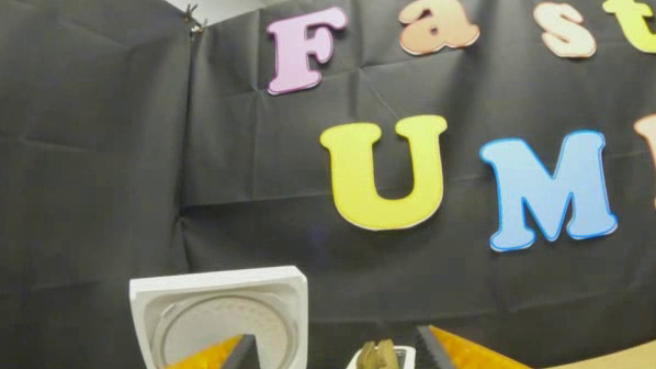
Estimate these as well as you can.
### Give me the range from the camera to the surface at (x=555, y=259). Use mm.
715 millimetres

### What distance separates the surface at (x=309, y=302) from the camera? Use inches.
35.9 inches

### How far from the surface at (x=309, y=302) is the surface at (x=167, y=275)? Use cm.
48.6 centimetres

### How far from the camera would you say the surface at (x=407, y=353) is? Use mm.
596 millimetres

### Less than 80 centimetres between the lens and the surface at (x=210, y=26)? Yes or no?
no

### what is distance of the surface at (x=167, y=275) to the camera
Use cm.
101.9 centimetres

